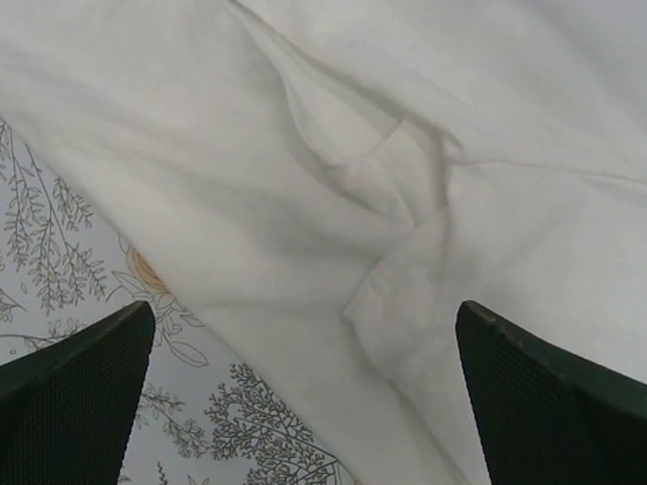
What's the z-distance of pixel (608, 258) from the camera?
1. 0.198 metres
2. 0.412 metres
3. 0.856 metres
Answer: 1.
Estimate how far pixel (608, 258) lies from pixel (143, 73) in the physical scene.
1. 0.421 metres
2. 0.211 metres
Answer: 2.
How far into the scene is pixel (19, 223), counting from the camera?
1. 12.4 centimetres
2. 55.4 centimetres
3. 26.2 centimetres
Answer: 3.
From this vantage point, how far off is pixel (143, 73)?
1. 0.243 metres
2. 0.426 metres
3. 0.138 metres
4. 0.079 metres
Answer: 1.
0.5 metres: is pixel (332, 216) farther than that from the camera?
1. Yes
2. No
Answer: 2.
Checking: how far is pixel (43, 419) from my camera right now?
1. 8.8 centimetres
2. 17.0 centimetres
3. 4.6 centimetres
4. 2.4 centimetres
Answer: 1.
